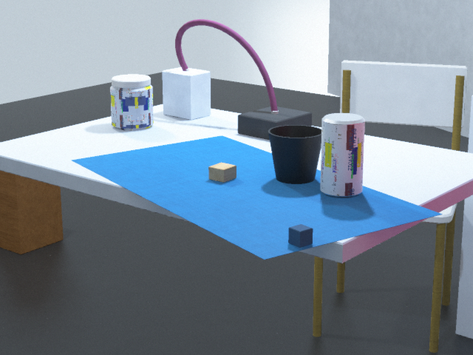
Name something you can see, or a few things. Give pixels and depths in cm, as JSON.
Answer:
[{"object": "block", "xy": [222, 172], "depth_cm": 154.3}, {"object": "cup", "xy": [295, 152], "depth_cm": 151.2}]

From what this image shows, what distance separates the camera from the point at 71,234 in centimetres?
408.1

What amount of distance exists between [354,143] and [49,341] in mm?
1922

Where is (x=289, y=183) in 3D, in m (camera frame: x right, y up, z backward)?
(0.086, -0.009, -1.538)

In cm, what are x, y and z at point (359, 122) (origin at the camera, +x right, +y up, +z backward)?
(18.7, 8.4, -143.5)

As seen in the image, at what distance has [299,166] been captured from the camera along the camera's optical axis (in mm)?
1523

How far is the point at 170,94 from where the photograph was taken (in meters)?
2.010

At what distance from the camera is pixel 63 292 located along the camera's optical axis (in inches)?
136.71

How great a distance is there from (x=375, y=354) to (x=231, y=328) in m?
0.493

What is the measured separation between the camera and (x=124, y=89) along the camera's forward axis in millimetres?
1874

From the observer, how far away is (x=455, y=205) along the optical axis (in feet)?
9.833

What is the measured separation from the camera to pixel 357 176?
145.7 centimetres

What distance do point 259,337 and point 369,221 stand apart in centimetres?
181.6

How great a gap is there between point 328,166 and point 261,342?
171.5 cm

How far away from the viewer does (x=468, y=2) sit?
5.555 meters

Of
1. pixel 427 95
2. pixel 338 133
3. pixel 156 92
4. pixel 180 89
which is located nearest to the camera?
pixel 338 133

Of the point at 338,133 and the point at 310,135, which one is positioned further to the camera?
the point at 310,135

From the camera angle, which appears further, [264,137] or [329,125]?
[264,137]
